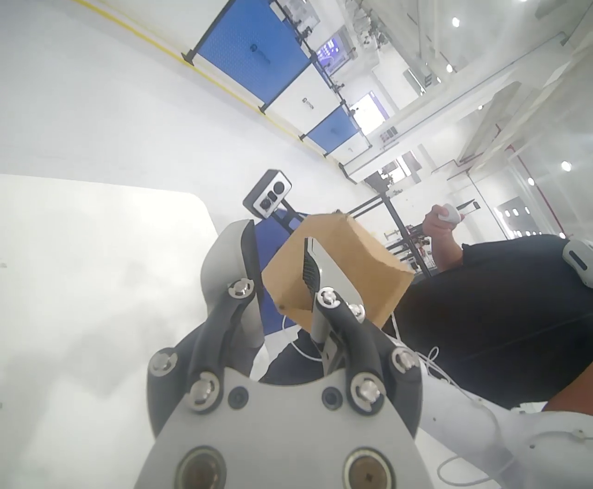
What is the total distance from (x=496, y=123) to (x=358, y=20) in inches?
169.94

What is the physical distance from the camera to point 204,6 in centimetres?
216.7

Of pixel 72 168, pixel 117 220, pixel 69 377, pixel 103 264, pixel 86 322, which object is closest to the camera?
pixel 69 377

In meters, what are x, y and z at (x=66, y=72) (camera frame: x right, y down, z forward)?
(-1.458, -1.137, 1.291)

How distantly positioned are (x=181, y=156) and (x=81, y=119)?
0.670 m

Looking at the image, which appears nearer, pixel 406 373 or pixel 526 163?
pixel 406 373

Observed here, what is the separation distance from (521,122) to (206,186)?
6585 millimetres

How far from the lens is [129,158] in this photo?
1.415m

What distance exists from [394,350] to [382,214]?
5981 millimetres

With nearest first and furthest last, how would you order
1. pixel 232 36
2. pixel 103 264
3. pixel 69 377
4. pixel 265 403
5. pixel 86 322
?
pixel 265 403, pixel 69 377, pixel 86 322, pixel 103 264, pixel 232 36

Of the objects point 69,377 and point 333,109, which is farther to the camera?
point 333,109

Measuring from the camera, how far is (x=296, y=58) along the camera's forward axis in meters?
3.098

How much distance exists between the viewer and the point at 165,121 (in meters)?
1.845

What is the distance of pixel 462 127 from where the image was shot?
18.609 ft

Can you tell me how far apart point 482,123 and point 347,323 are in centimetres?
778.2

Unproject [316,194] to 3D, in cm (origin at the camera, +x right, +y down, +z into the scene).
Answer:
(50.7, -88.7, 394.5)

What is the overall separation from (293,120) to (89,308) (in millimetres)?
4599

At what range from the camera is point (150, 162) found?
1.534m

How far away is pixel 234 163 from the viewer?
2380mm

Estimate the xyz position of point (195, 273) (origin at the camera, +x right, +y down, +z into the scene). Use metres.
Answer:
(-0.251, 0.079, 0.596)

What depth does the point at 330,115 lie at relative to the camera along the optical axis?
14.567 feet

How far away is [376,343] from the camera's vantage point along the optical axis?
0.259ft

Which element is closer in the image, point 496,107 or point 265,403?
point 265,403
